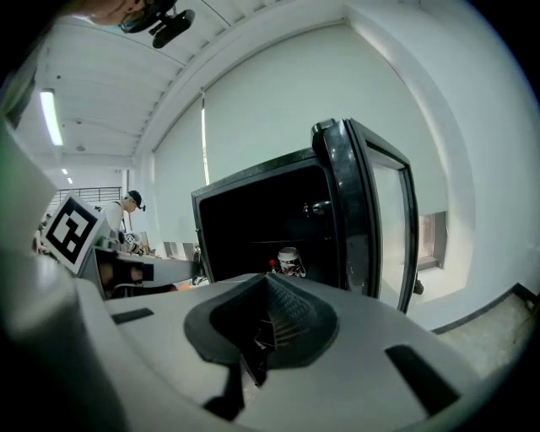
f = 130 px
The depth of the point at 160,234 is 75.9 in.
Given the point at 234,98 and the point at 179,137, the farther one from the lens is the point at 179,137.
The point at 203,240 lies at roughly 12.7 in from the camera.
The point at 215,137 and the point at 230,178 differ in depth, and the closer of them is the point at 230,178.
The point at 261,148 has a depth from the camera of 33.6 in.
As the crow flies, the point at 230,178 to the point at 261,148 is 28.0 in.
